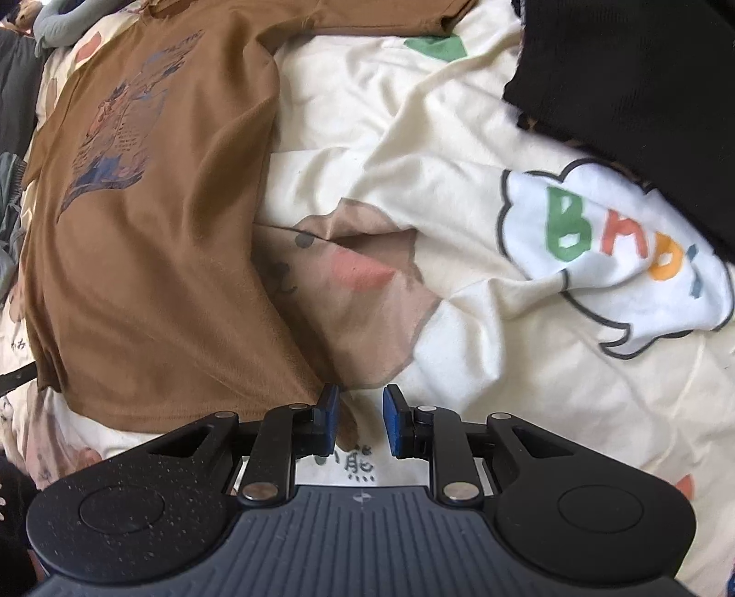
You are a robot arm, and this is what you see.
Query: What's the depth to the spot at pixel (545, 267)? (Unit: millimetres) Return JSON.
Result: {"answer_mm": 154}
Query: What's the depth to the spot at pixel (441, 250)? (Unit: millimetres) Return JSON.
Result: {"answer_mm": 174}
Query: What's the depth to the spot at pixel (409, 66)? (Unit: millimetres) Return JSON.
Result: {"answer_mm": 198}
